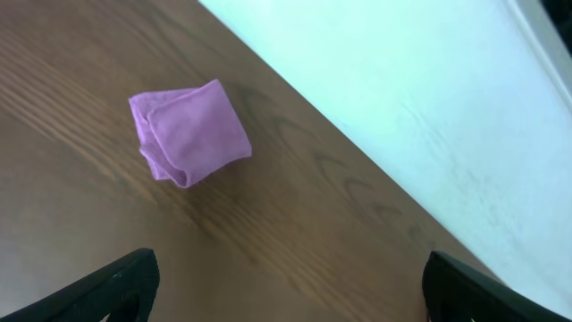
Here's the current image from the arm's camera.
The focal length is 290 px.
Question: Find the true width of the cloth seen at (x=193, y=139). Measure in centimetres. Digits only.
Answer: 14.9

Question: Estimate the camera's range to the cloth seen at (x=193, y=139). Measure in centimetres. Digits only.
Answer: 41.6

